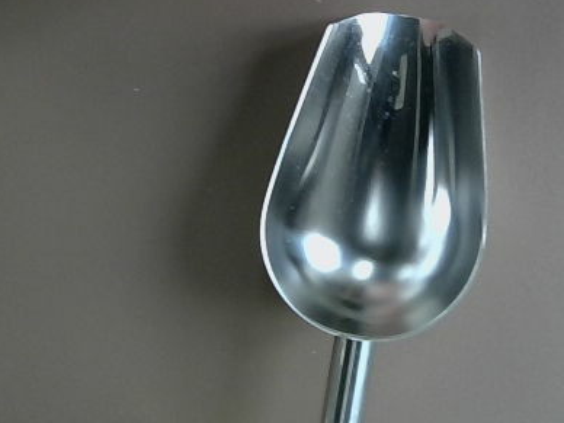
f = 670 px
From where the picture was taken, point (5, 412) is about 38.3 cm away.
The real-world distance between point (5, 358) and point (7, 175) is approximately 9.8 cm.
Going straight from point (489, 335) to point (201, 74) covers 19.3 cm.
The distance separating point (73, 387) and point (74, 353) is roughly 1.9 cm.
